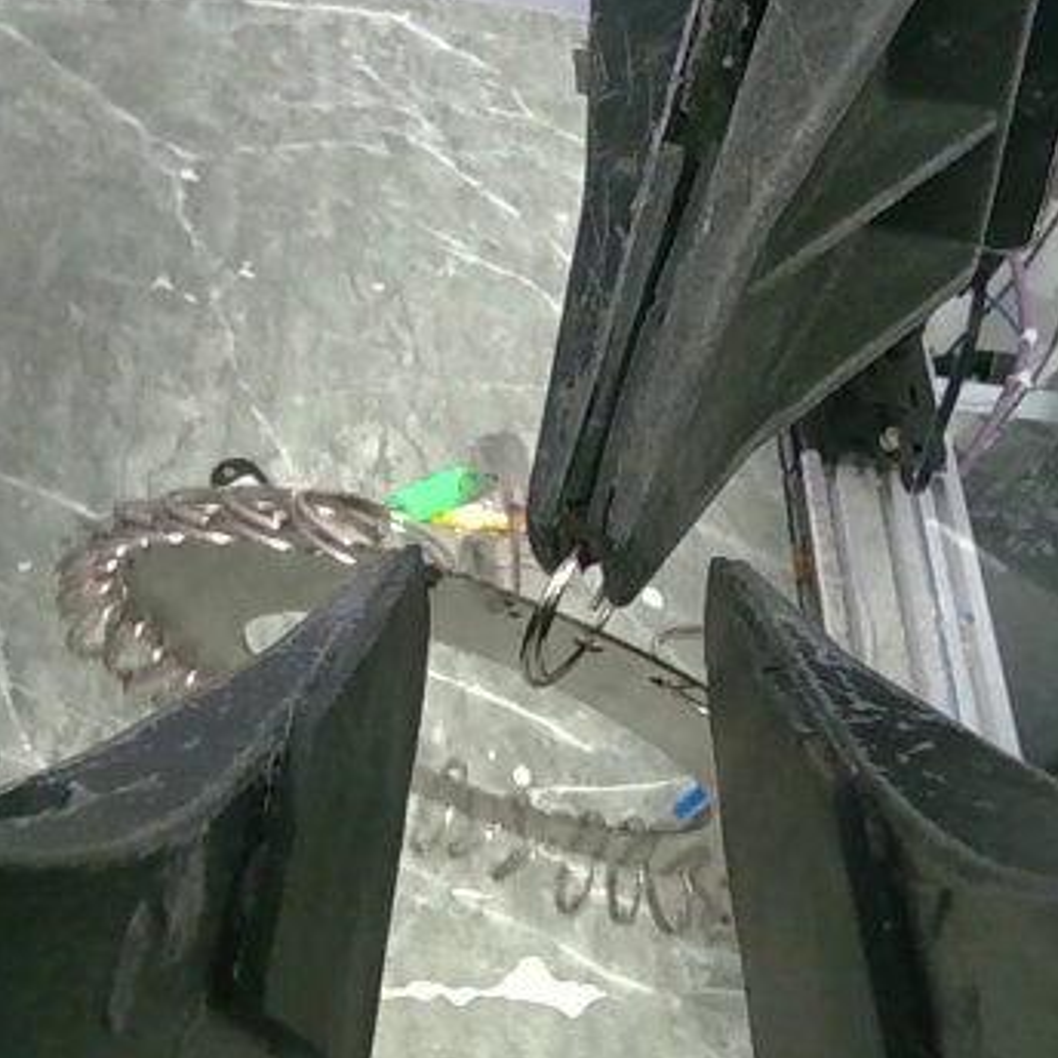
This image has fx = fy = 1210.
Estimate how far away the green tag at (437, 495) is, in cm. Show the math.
Actual span: about 4.2 cm
Edges: (400, 514), (479, 474)
Span in the image = sqrt((479 - 400)^2 + (514 - 474)^2) = 89 px
Depth = focal length * actual span / span in the image = 1210 * 4.2 / 89 = 57.1 cm
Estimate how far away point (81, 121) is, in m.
0.652
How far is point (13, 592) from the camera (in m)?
0.497
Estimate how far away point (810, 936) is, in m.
0.090
